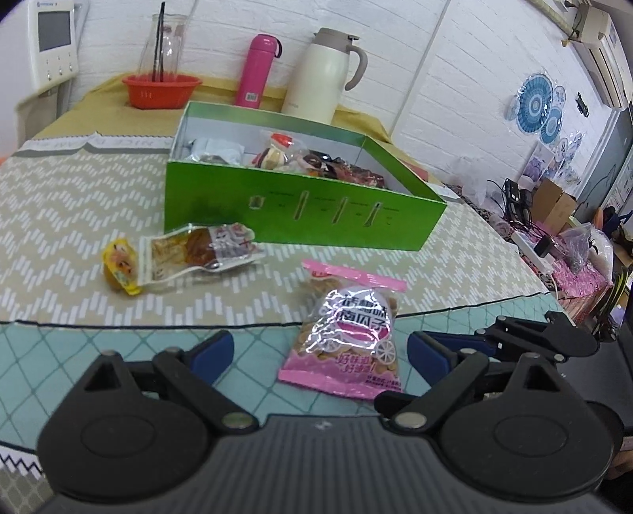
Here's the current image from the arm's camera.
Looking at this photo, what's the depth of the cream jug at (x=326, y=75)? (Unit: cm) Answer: 58.9 cm, roughly.
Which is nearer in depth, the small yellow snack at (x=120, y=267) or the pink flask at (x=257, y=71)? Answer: The small yellow snack.
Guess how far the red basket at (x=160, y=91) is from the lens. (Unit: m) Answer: It's about 0.434 m away.
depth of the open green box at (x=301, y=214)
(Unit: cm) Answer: Somewhere near 24.7 cm.
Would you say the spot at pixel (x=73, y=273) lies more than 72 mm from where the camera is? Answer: yep
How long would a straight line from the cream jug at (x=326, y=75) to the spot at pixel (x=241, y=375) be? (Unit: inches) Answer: Approximately 26.1 in.
